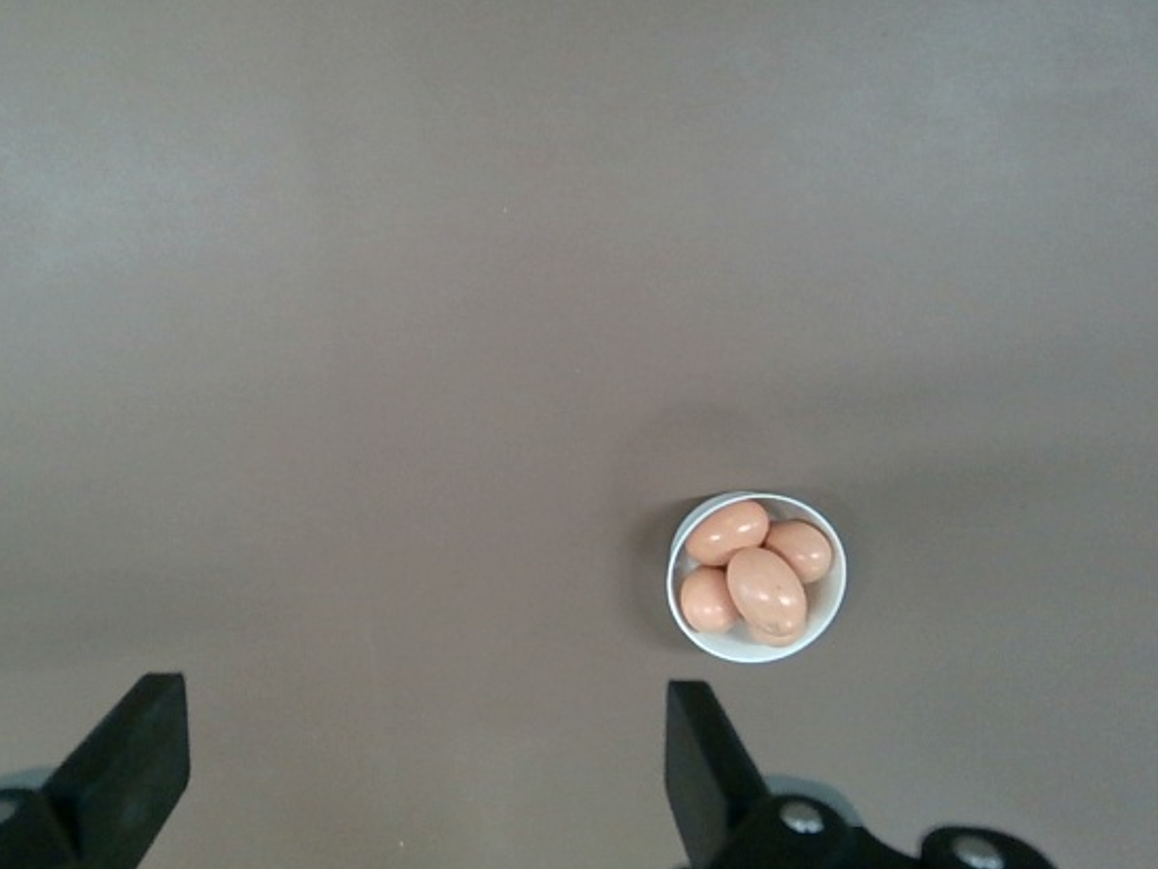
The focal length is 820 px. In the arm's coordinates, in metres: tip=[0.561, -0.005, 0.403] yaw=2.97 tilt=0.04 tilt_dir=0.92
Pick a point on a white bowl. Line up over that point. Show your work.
White bowl: pixel (732, 644)
Where the gripper would land: (478, 396)
Gap right in the image ≈ 0.171 m
Gap up in the image ≈ -0.164 m
Image right, in the arm's axes = (cos(yaw), sin(yaw)) = (cos(2.97), sin(2.97)) = (-0.985, 0.171)
Image up, in the arm's axes = (-sin(yaw), cos(yaw)) = (-0.171, -0.985)
Move = gap right × image right + gap up × image up = 0.171 × (-0.985, 0.171) + (-0.164) × (-0.171, -0.985) = (-0.140, 0.191) m
Target = tip + move = (0.561, -0.005) + (-0.140, 0.191) = (0.421, 0.186) m
Distance to move = √((-0.140)² + 0.191²) = 0.237 m
Already lined up (within 0.02 m)? 0.237 ≥ 0.02, so no
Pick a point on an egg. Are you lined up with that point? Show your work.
Egg: pixel (739, 524)
Where the gripper would land: (478, 396)
Gap right in the image ≈ 0.170 m
Gap up in the image ≈ -0.080 m
Image right, in the arm's axes = (cos(yaw), sin(yaw)) = (cos(2.97), sin(2.97)) = (-0.985, 0.171)
Image up, in the arm's axes = (-sin(yaw), cos(yaw)) = (-0.171, -0.985)
Move = gap right × image right + gap up × image up = 0.170 × (-0.985, 0.171) + (-0.080) × (-0.171, -0.985) = (-0.154, 0.108) m
Target = tip + move = (0.561, -0.005) + (-0.154, 0.108) = (0.407, 0.103) m
Distance to move = √((-0.154)² + 0.108²) = 0.188 m
Lined up (within 0.02 m)? 0.188 ≥ 0.02, so no
